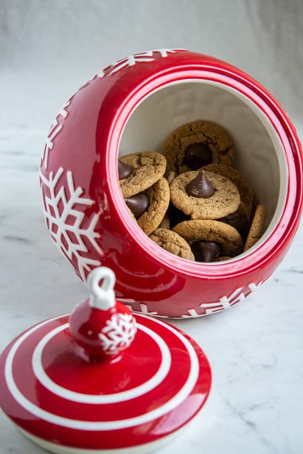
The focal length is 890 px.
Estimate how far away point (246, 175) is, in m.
0.74
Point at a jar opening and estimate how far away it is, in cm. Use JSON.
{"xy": [232, 119], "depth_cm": 72.7}
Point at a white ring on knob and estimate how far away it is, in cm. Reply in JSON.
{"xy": [102, 290], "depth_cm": 52.1}
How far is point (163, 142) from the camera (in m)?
0.76
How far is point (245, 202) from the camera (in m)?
0.71
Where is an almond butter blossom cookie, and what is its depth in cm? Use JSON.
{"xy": [197, 146], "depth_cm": 73.7}
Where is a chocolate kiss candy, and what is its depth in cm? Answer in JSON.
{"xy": [198, 155], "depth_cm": 73.7}
